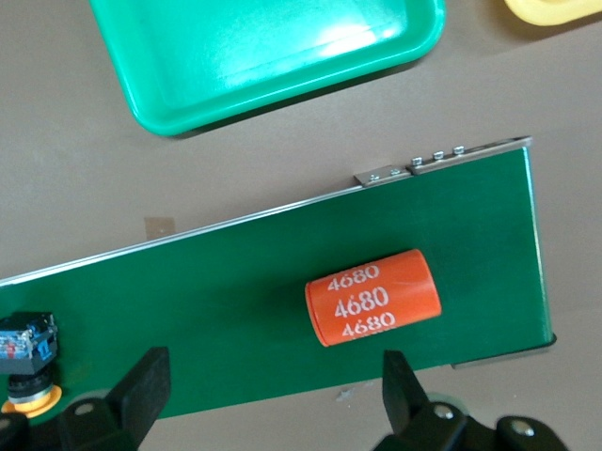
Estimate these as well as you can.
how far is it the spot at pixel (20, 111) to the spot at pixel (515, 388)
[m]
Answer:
0.539
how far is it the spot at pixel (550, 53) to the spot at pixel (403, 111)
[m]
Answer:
0.119
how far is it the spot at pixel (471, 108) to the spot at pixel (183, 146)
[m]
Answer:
0.247
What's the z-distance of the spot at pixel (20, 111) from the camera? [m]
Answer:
0.325
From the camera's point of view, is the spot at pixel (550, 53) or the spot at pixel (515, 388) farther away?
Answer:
spot at pixel (515, 388)
